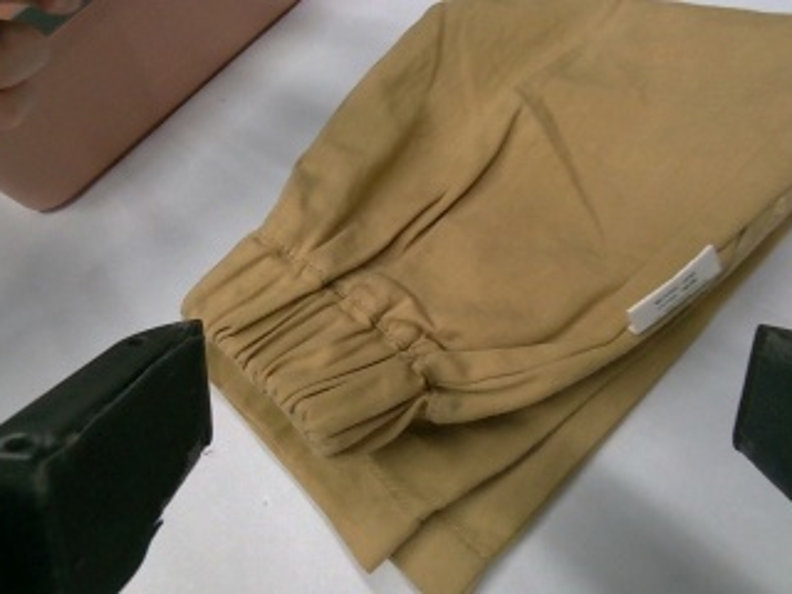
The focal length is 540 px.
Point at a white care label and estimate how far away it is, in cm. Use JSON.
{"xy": [689, 280], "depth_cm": 12.8}
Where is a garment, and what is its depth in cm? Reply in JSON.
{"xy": [577, 144], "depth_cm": 18.6}
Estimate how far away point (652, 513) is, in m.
0.137
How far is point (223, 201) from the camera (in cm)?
27.8
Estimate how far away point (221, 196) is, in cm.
28.2
